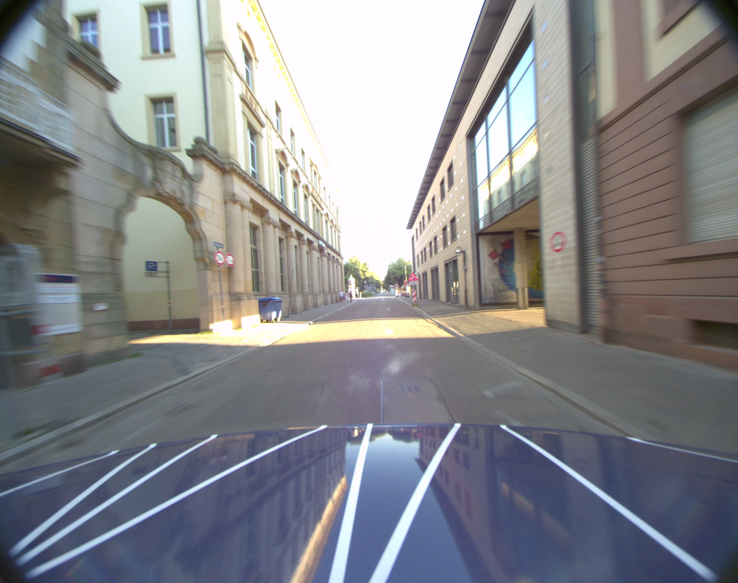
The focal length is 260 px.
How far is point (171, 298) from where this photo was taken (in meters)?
11.6

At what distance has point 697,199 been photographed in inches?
161

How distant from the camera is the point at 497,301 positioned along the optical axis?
1397 cm

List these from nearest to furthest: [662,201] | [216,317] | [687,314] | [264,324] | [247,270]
[687,314]
[662,201]
[216,317]
[247,270]
[264,324]

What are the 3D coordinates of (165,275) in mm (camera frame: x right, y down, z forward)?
(-8980, -846, 11374)

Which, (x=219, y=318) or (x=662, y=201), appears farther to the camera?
(x=219, y=318)

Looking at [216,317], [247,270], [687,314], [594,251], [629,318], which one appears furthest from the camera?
[247,270]

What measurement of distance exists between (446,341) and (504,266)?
8.05 m

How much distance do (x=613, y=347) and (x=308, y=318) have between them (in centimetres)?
1440

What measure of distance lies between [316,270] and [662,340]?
23.1 meters

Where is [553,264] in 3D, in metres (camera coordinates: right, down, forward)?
(5.16, -0.85, 7.33)

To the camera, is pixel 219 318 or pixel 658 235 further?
pixel 219 318

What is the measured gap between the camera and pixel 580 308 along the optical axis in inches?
256

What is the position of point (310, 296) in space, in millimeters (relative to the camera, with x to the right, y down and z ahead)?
(-5105, 183, 22105)

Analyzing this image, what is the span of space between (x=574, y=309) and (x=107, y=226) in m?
12.1

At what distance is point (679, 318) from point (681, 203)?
1.87m

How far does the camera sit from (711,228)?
3.94 metres

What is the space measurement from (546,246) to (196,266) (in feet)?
44.0

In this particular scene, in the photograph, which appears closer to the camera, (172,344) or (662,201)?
(662,201)

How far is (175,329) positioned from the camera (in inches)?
453

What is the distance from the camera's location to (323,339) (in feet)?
31.3

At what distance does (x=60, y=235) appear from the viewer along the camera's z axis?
526 cm

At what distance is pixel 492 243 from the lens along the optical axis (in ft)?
45.9
